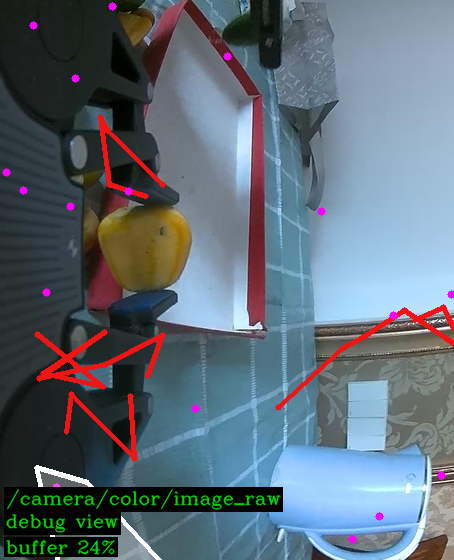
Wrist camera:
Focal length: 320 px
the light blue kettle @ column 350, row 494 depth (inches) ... 14.3
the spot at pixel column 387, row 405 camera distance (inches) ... 24.1
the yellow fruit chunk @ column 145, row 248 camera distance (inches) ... 5.0
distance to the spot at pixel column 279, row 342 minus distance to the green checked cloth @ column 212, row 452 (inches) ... 6.6
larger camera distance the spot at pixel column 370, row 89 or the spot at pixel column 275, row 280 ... spot at pixel column 370, row 89
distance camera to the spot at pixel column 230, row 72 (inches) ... 13.9
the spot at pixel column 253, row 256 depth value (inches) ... 13.9
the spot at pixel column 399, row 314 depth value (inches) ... 27.3
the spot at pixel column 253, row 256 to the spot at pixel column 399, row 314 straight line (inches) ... 20.7
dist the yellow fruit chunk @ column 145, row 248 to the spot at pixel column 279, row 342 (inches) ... 14.6
